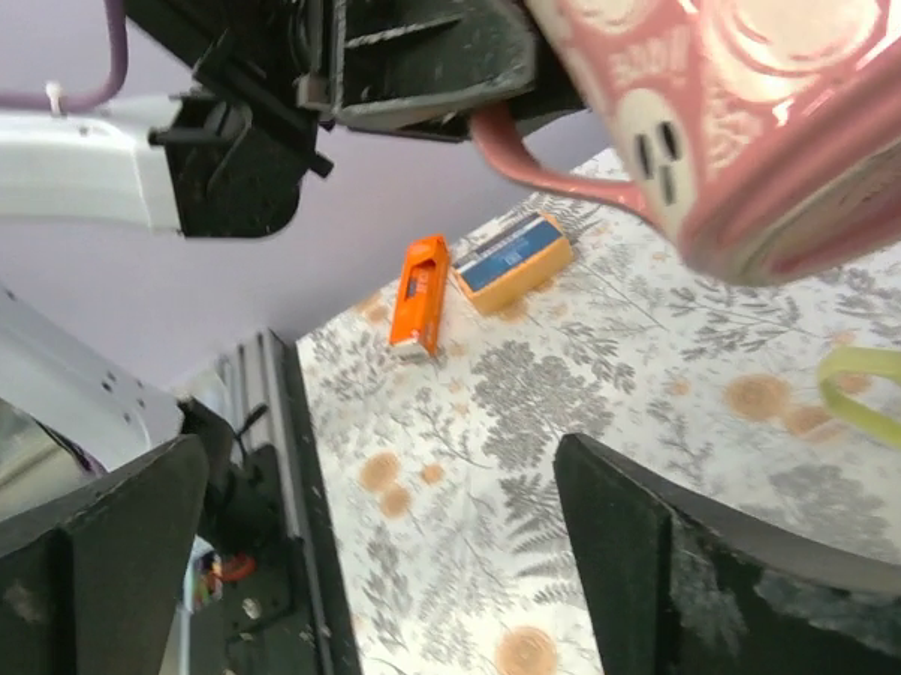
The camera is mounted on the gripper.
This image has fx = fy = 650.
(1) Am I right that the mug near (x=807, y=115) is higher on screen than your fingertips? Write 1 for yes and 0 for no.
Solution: 1.
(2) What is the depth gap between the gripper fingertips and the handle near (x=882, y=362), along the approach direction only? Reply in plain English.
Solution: Still 0.121 m.
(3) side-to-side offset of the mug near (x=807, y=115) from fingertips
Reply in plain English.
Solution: Should be 0.055 m right.
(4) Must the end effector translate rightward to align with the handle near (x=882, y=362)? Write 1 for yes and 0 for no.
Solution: 1
